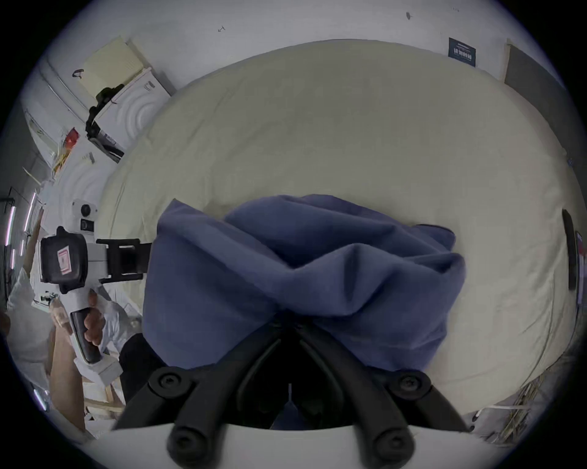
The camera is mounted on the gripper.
Question: please estimate depth for point (264, 165)
A. 0.089 m
B. 0.062 m
C. 0.125 m
D. 0.178 m
Answer: D

Question: How much is the distance from point (281, 158) to point (284, 177)?
A. 0.028 m
B. 0.042 m
C. 0.094 m
D. 0.063 m
Answer: A

Question: How far does the camera sit from point (412, 147)?
A. 0.137 m
B. 0.068 m
C. 0.017 m
D. 0.034 m
Answer: A

Question: What's the range from the camera to point (185, 188)?
A. 0.211 m
B. 0.084 m
C. 0.134 m
Answer: A

